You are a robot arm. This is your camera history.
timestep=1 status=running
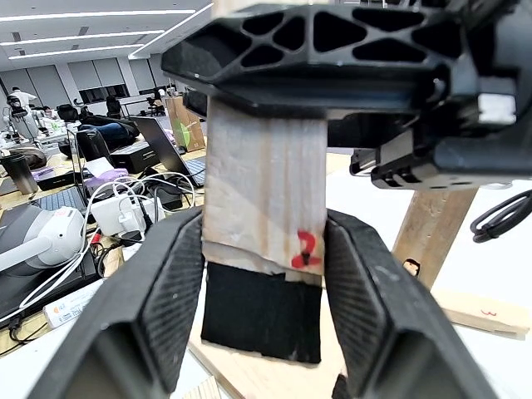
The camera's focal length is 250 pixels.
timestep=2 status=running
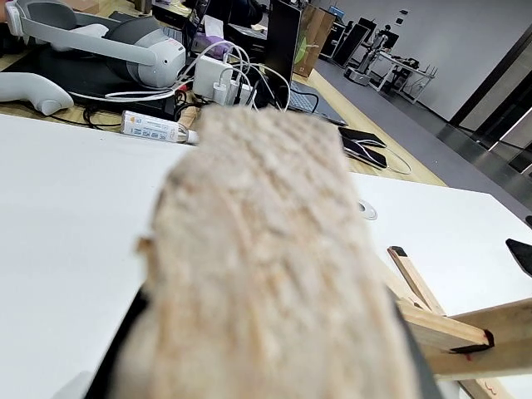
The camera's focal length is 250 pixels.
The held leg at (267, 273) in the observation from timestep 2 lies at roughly 5.6cm from the camera.
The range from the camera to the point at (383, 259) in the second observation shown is 40.1cm.
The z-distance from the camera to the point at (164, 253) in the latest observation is 6.1cm.
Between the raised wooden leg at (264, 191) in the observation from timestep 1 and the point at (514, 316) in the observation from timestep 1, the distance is 37.8cm.
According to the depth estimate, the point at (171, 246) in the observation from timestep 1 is 6.8cm from the camera.
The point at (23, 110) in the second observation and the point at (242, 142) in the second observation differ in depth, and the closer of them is the point at (242, 142) in the second observation.
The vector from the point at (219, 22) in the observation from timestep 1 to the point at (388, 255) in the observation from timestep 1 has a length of 7.7cm.
